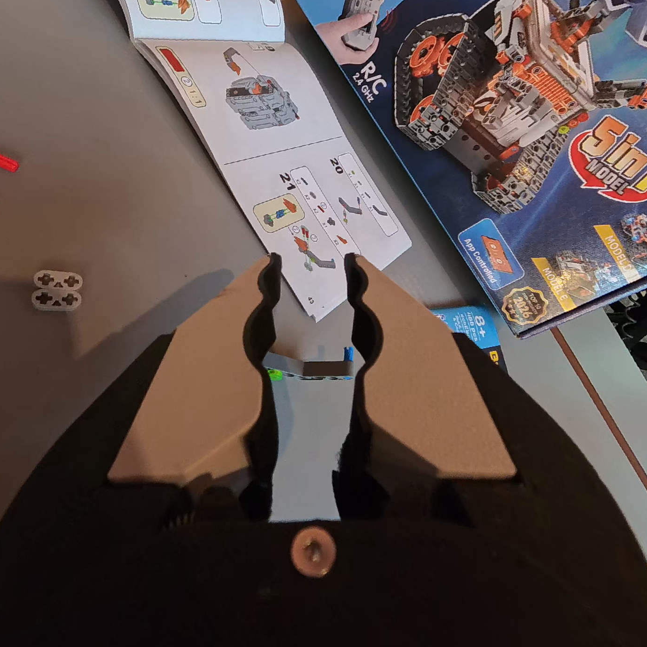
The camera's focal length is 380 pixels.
Prompt: Who is nearer to the camera, the surface at (559, 353) or the surface at (620, 199)?
Response: the surface at (620, 199)

Prompt: Guess how far the surface at (236, 453) is from the lens. I need it in cm.
Response: 7.0 cm

Prompt: What is the distance between the camera and the surface at (368, 463)? I need it in cm.
Response: 7.8 cm

Prompt: Work out whether the surface at (565, 347) or the surface at (234, 163) is the more distant one.
Response: the surface at (565, 347)

Prompt: distance from camera to the surface at (51, 331)? I need it in cm.
Response: 14.1 cm

Prompt: What's the spatial distance between the surface at (51, 331) and the surface at (620, 199)? I need it in cm.
Response: 32.9 cm

